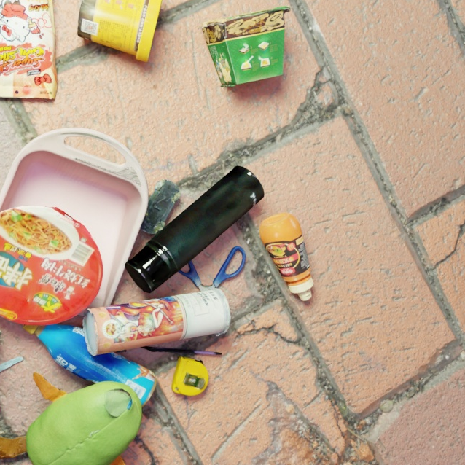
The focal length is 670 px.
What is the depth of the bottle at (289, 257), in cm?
108.9
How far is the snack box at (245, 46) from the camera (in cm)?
105.6
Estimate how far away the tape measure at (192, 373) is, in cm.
106.8
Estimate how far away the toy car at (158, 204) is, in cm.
105.7
